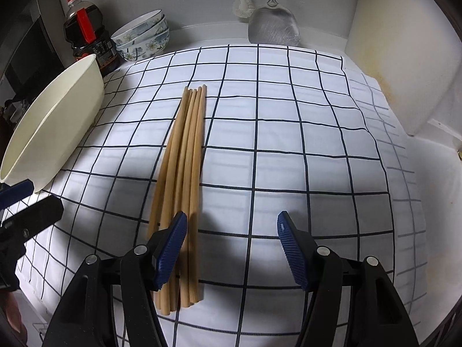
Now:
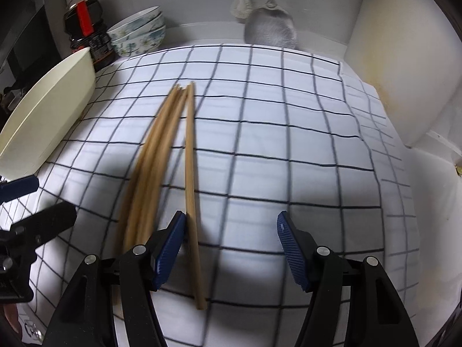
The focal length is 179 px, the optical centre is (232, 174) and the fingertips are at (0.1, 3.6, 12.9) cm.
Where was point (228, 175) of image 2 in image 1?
[250, 170]
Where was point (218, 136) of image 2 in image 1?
[237, 135]
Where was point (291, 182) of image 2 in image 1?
[307, 173]
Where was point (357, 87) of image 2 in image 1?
[360, 80]
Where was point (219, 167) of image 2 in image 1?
[241, 163]
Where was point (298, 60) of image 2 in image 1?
[303, 57]
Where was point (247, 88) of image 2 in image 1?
[258, 87]
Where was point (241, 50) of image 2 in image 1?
[248, 50]
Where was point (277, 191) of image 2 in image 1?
[296, 182]
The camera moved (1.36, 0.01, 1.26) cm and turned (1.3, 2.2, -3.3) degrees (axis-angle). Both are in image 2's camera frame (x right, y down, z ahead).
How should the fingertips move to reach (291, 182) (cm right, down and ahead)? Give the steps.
Same point in image 1: (307, 173)
Lens distortion: small
Without the rotation = (307, 173) rotated by (-1.3, -2.2, 3.3) degrees = (299, 181)
Disparity in x = 299 − 291 = 8 px, too small to triangulate
Depth by eye ≈ 13.8 cm
Right of the camera ≈ 4.8 cm
Down from the camera ≈ 0.7 cm
Offset = (right, down, depth) − fingertips = (4.8, 0.7, 13.8) − (0.1, 3.6, 12.9) = (4.7, -2.9, 0.9) cm
Between the fingers? no
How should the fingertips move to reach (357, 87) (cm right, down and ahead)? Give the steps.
Same point in image 1: (360, 80)
Lens distortion: too large to triangulate
Depth by eye ≈ 20.2 cm
Right of the camera ≈ 19.5 cm
Down from the camera ≈ -13.5 cm
Offset = (right, down, depth) − fingertips = (19.5, -13.5, 20.2) − (0.1, 3.6, 12.9) = (19.4, -17.1, 7.3) cm
Between the fingers? no
